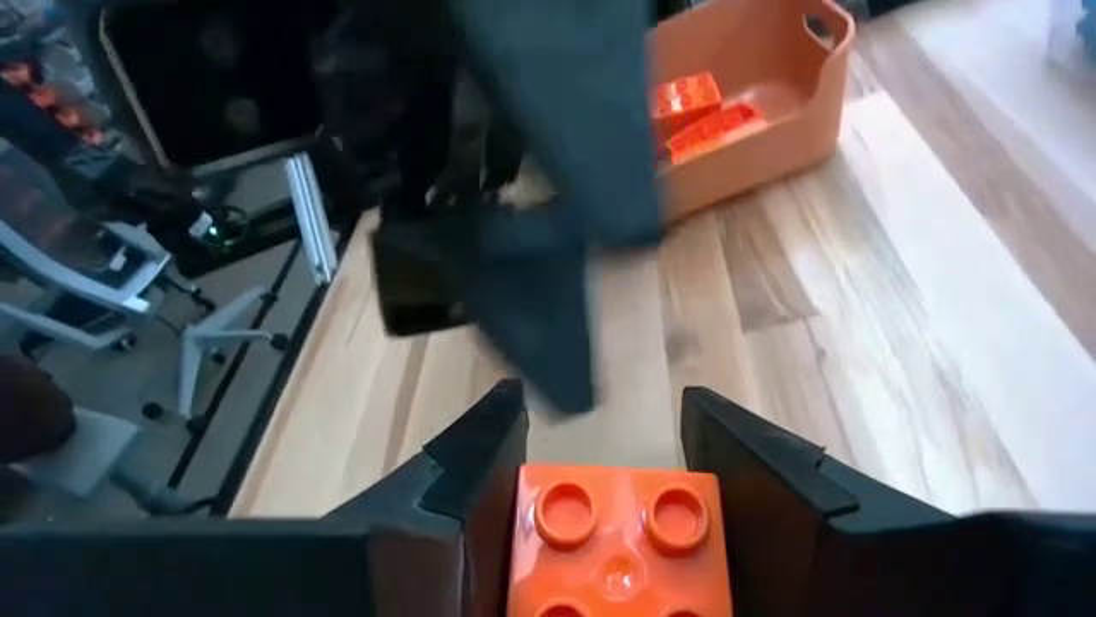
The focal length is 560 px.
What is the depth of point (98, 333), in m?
1.703
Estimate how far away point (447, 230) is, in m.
0.145
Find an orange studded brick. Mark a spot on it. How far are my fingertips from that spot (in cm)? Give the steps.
Where the fingertips would meet: pixel (614, 410), depth ~ 10.9 cm
Orange studded brick: pixel (620, 535), depth ~ 8.1 cm
Ahead = object depth - fingertip depth = 8.1 - 10.9 = -2.8 cm
Right of the fingertips ~ -0.2 cm
Down from the fingertips ~ 1.3 cm
Distance = sqrt(ahead**2 + right**2 + down**2) = sqrt((-2.8)**2 + (-0.2)**2 + 1.3**2) = 3.1 cm
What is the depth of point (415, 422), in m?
0.371
